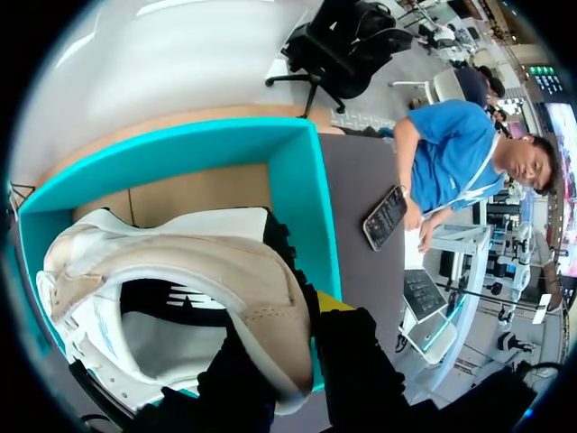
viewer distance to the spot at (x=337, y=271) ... 16.5cm
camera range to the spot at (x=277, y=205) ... 25.6cm
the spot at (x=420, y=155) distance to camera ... 57.3cm
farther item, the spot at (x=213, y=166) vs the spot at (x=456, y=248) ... the spot at (x=456, y=248)
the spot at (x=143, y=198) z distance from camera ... 19.0cm
